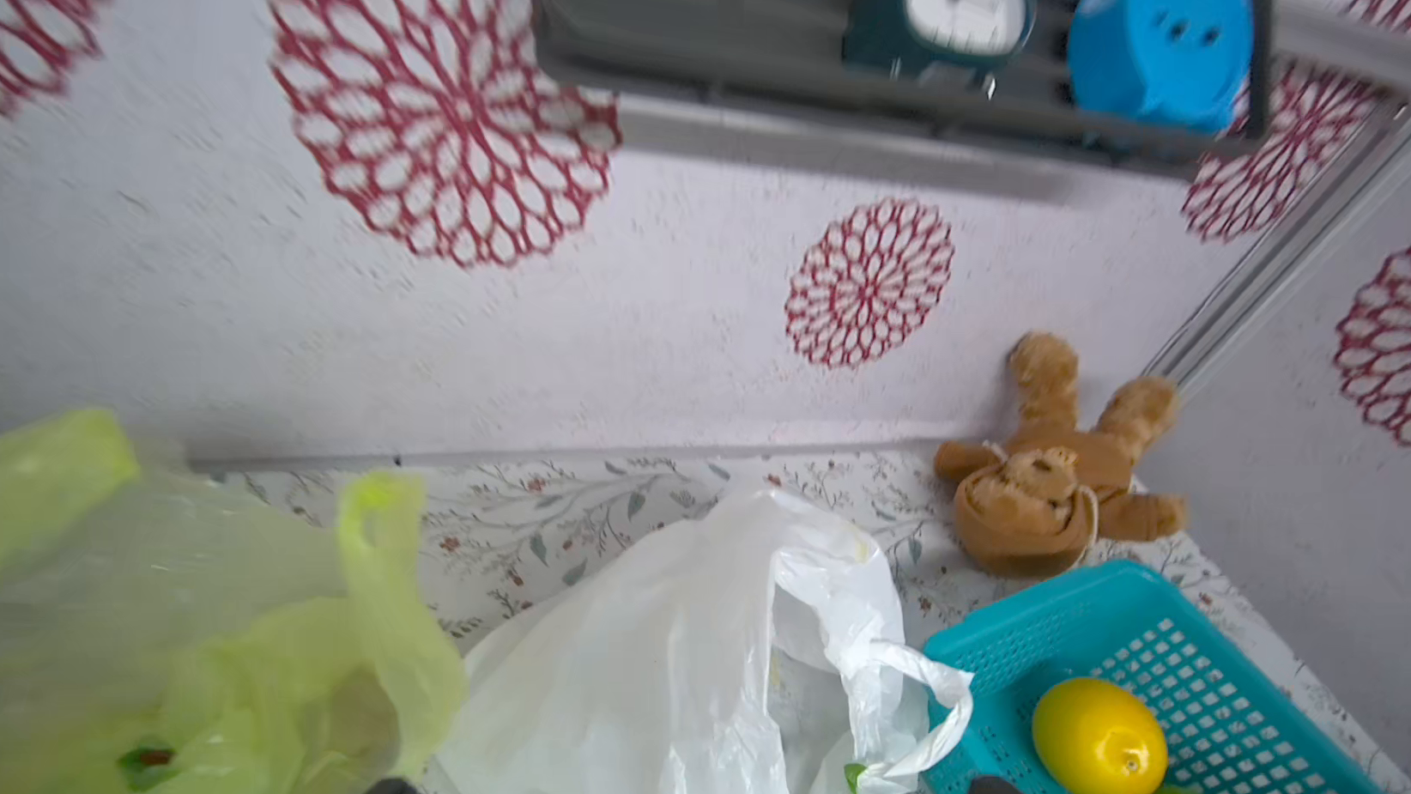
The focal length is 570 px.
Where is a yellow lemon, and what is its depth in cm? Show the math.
Location: (1097, 734)
Endpoints: (1060, 782), (1140, 702)
Size in pixels = sqrt((1140 - 1060)^2 + (782 - 702)^2) = 113 px
True size ≈ 7.8 cm
Depth = focal length * true size / size in pixels = 570 * 7.8 / 113 = 39.3 cm
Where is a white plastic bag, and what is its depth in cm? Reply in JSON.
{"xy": [741, 724], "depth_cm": 25.8}
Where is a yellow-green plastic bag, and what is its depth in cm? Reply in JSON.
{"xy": [192, 663], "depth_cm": 28.0}
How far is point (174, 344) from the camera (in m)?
0.422
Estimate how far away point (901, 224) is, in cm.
50.1
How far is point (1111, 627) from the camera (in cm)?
48.8
